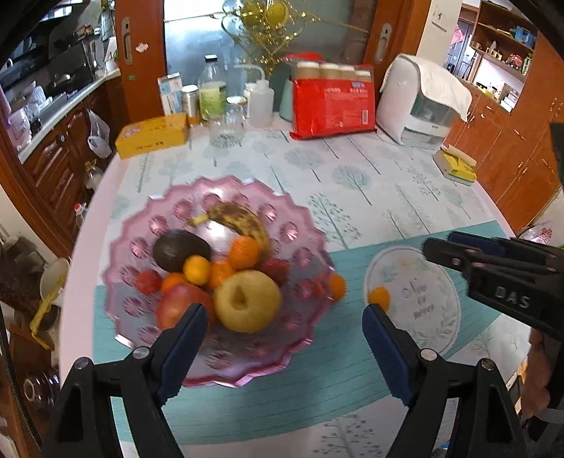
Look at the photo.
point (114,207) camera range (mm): 364
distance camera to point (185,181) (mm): 420
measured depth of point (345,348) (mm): 261
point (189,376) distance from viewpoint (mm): 166
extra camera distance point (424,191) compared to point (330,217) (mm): 98
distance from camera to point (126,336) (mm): 180
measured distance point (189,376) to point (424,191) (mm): 597
